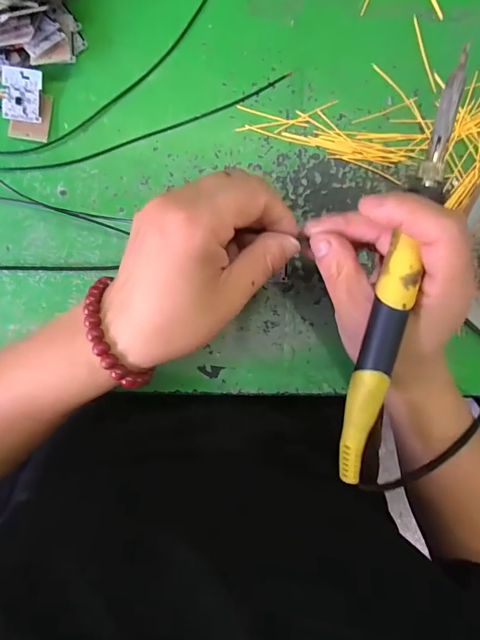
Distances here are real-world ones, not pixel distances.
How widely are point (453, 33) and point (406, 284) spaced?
0.230 m

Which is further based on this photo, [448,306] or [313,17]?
[313,17]

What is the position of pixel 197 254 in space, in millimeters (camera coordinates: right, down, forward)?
(-19, -30, 182)

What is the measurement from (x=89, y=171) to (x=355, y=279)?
194 millimetres

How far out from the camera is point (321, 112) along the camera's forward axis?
0.282 meters

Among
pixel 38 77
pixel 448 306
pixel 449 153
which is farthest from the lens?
pixel 449 153

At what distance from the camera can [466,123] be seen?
292mm

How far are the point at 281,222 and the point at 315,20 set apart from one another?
0.586 ft

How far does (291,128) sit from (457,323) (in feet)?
0.573

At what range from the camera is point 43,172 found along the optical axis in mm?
270

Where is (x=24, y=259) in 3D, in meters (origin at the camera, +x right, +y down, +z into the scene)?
(-0.150, -0.043, 0.278)

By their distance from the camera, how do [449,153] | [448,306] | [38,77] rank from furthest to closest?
1. [449,153]
2. [38,77]
3. [448,306]

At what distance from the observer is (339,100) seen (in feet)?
0.929

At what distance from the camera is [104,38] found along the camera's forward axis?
0.260 m

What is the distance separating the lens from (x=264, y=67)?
274mm

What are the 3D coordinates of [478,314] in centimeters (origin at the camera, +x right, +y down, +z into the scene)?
(17.9, -0.5, 30.6)

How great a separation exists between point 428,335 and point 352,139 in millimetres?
162

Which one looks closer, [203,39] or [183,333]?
[183,333]

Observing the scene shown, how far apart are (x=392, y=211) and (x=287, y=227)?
0.183ft

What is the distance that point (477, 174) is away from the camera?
29.8 centimetres

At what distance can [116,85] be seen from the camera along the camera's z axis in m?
0.265

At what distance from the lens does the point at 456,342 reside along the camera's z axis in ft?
1.046

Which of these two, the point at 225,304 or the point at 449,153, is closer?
the point at 225,304
